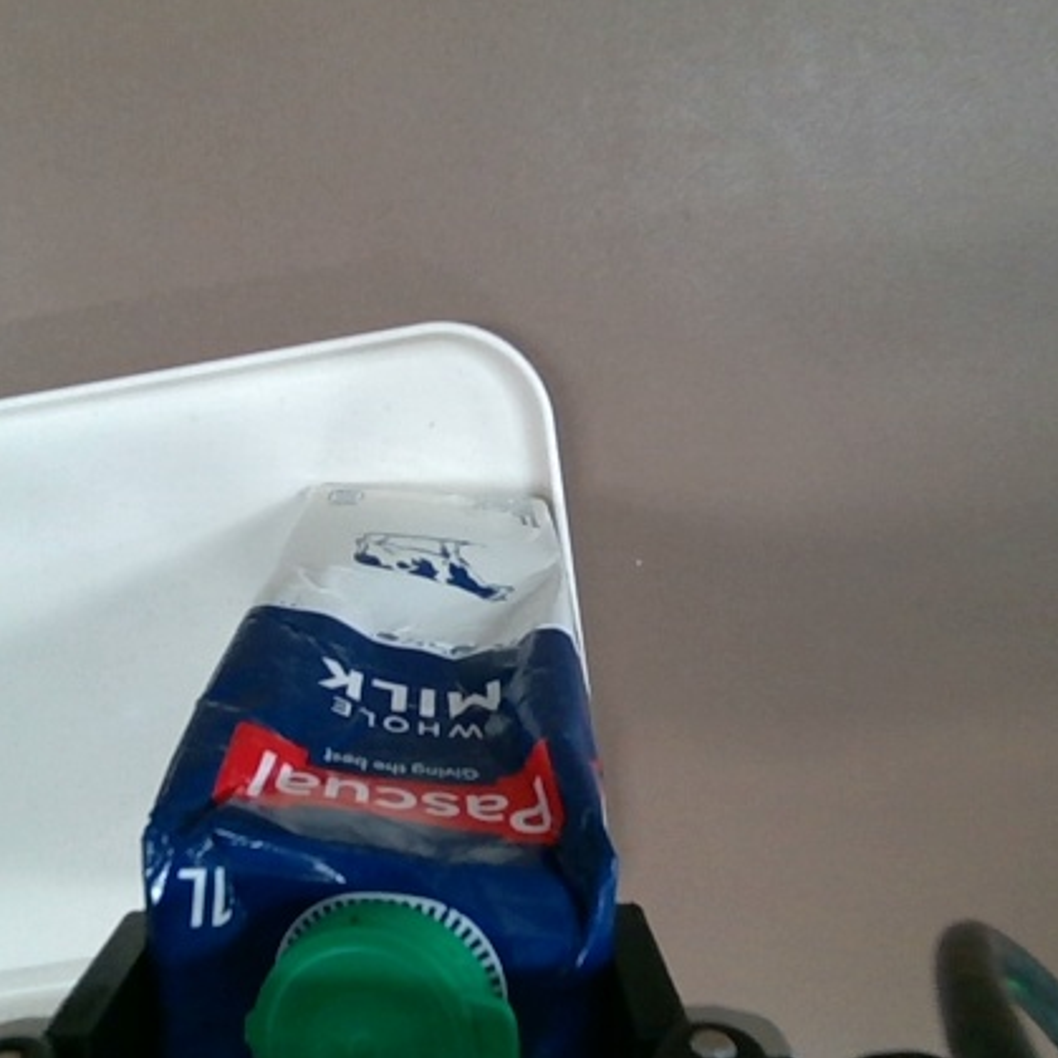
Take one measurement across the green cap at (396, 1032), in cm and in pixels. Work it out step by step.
True size ≈ 3.4 cm
Edge pixels: (246, 1032), (516, 1032)
Size in pixels = 516 - 246 = 270 px
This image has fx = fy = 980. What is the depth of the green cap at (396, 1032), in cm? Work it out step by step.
Depth = focal length * true size / size in pixels = 980 * 3.4 / 270 = 12.3 cm
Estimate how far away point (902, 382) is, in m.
0.31
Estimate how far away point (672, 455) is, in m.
0.31
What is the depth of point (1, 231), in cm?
28.4
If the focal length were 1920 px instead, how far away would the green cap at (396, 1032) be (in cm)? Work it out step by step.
Depth = focal length * true size / size in pixels = 1920 * 3.4 / 270 = 24.2 cm
